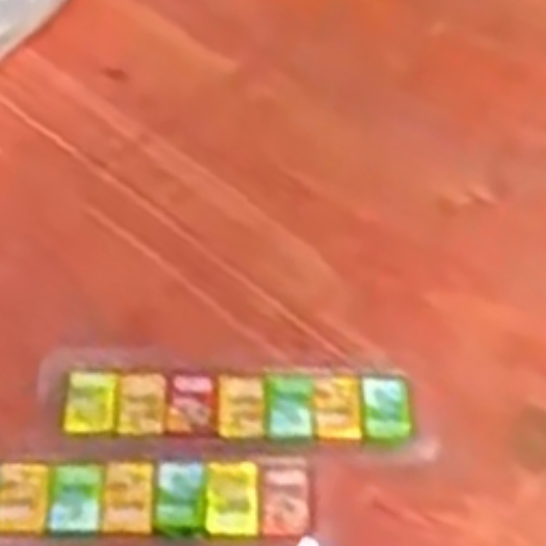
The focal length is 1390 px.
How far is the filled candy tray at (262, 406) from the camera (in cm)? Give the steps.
Opposite edges: (39, 396), (418, 418)
True size ≈ 13.3 cm
Size in pixels = √((418 - 39)² + (418 - 396)²) = 380 px
Distance = focal length × true size / size in pixels = 1390 × 13.3 / 380 = 48.6 cm
